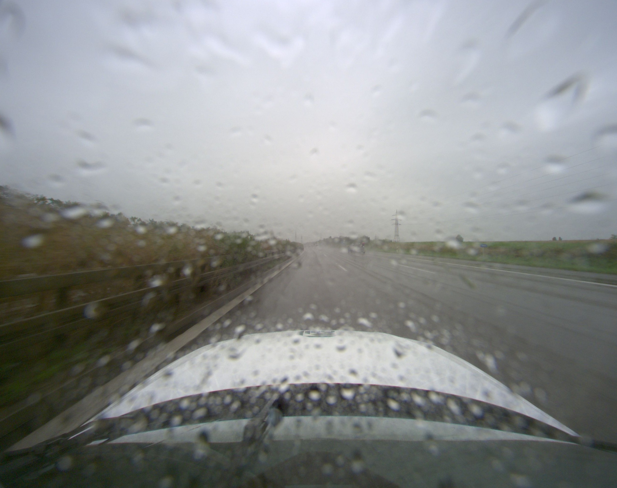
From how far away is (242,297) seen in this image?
22.3 feet

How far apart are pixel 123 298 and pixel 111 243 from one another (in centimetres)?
119

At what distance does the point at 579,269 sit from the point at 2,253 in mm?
20034

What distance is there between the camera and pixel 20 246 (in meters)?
2.77

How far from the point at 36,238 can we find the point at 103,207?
2.77 meters

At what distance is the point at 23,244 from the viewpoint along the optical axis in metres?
3.03

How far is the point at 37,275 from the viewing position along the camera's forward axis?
3008 mm

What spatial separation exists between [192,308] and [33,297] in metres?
2.52

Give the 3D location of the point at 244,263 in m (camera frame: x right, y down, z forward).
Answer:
(-2.94, 0.90, 9.98)

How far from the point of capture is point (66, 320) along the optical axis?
2.94 metres

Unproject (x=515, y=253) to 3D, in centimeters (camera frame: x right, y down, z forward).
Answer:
(1710, 91, 1945)

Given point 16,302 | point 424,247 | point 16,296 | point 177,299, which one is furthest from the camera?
point 424,247

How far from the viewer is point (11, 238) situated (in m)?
3.01

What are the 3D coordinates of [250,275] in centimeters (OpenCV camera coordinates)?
(-285, 149, 1053)

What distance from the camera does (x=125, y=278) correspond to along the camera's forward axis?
4567mm

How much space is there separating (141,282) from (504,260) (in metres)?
22.0

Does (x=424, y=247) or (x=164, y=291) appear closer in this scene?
(x=164, y=291)

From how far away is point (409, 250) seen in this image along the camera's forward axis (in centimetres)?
3909

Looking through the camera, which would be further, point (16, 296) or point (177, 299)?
point (177, 299)

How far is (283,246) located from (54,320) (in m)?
24.3

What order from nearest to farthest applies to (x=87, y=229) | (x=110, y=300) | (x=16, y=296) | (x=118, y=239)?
(x=16, y=296) → (x=87, y=229) → (x=110, y=300) → (x=118, y=239)

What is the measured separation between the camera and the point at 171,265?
222 inches

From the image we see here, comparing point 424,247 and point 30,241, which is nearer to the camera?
point 30,241
